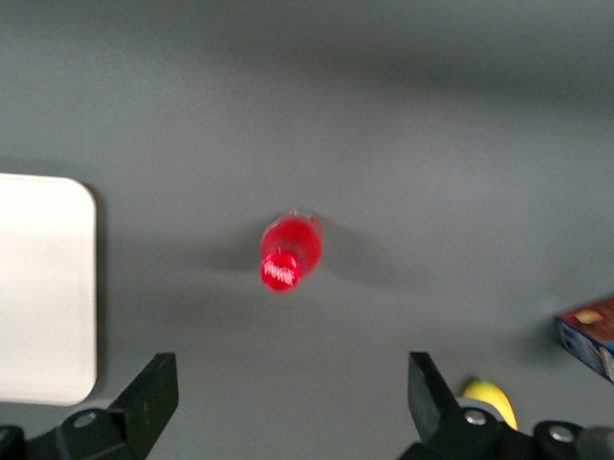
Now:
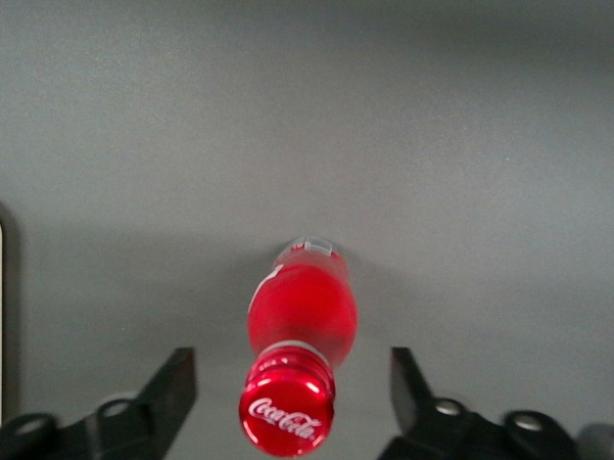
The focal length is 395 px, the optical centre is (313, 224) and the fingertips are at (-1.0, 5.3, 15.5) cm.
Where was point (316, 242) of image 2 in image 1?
[301, 211]
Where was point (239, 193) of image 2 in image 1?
[251, 180]
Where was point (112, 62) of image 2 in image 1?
[166, 92]
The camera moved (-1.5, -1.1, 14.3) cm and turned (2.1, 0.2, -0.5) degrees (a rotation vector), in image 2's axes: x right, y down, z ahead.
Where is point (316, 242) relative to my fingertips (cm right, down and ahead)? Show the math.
Match in image 1: (301, 211)
Lens distortion: small
Corrected for the turn = (301, 211) rotated by (-2.1, -0.2, 0.5) degrees = (300, 225)
Disparity in y = 225 - 242 = -17 px
Pixels from centre = 225 - 224 = 1 px
Depth = (focal length * move down - pixels from centre * move ahead) / disparity = (395 * (-1.1) - 1 * 14.3) / (-17) = (-434.5 - 14.3) / (-17) = -448.8 / (-17) = 26.4 cm
Right of the camera = (x - centre x) * depth / focal length = (316 - 313) * 26.4 / 395 = 0.2 cm
Down from the camera = (y - centre y) * depth / focal length = (242 - 224) * 26.4 / 395 = 1.2 cm
From the fingertips = (right, down, depth) - fingertips = (0.2, 1.2, 26.4) - (-1.0, 5.3, 15.5) = (1.2, -4.1, 10.9) cm
Between the fingers? no
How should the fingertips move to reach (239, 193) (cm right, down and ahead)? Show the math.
Match in image 1: (251, 180)
Lens distortion: small
Corrected for the turn = (251, 180) rotated by (-2.1, -0.2, 0.5) degrees = (250, 194)
Disparity in x = 250 - 239 = 11 px
Pixels from centre = 250 - 313 = -63 px
Depth = (focal length * move right - pixels from centre * move ahead) / disparity = (395 * (-1.5) - (-63) * 14.3) / 11 = (-592.5 - (-900.9)) / 11 = 308.4 / 11 = 28.0 cm
Right of the camera = (x - centre x) * depth / focal length = (239 - 313) * 28.0 / 395 = -5.2 cm
Down from the camera = (y - centre y) * depth / focal length = (193 - 224) * 28.0 / 395 = -2.2 cm
From the fingertips = (right, down, depth) - fingertips = (-5.2, -2.2, 28.0) - (-1.0, 5.3, 15.5) = (-4.2, -7.5, 12.5) cm
Between the fingers? no
